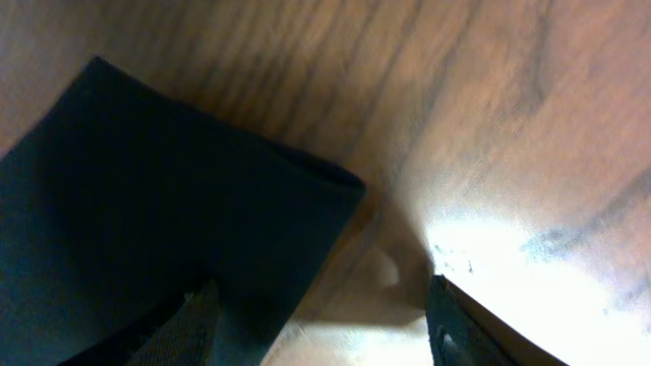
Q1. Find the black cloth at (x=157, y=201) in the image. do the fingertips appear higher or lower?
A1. lower

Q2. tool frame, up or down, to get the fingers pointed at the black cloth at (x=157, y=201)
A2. up

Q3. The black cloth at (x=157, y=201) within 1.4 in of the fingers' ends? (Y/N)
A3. N

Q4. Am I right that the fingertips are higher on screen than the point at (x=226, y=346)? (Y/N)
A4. Y

